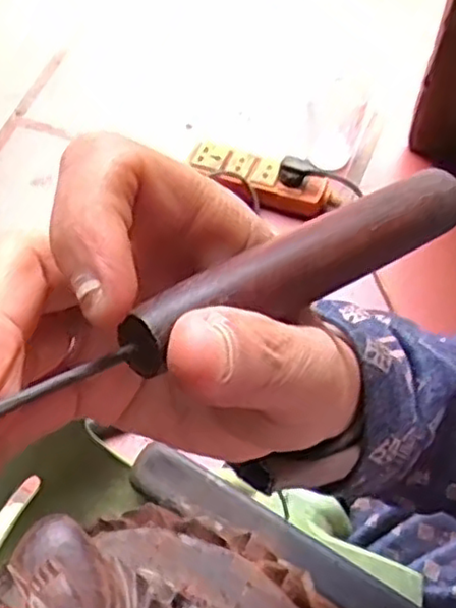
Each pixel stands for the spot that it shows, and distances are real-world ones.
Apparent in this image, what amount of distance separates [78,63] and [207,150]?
0.915 feet

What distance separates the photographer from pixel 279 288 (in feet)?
0.552

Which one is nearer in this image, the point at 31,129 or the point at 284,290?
the point at 284,290

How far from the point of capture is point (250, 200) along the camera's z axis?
938 millimetres

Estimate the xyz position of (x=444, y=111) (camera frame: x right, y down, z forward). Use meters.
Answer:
(0.243, -0.216, 0.846)

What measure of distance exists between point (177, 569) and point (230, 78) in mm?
782

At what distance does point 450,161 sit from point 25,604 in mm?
785

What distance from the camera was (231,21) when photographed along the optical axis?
0.938m

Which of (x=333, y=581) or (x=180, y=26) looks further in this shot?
(x=180, y=26)

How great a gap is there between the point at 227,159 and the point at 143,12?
24.5 cm

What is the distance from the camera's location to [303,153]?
3.458ft

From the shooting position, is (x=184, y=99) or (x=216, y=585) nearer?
(x=216, y=585)

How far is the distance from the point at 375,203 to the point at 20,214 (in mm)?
846

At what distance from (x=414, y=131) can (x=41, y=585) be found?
755mm

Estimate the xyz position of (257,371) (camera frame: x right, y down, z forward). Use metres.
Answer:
(0.006, 0.014, 0.143)

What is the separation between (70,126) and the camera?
1113 millimetres

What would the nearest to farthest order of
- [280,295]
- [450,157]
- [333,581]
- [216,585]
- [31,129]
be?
[280,295] < [216,585] < [333,581] < [450,157] < [31,129]

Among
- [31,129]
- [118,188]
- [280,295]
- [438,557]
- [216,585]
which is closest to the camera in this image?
[118,188]

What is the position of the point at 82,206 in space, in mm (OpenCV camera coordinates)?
(-29, -19, 139)

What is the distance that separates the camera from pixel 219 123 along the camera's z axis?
42.21 inches

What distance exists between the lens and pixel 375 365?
0.762ft

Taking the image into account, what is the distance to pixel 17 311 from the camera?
0.469 feet

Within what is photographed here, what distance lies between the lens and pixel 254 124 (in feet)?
3.437
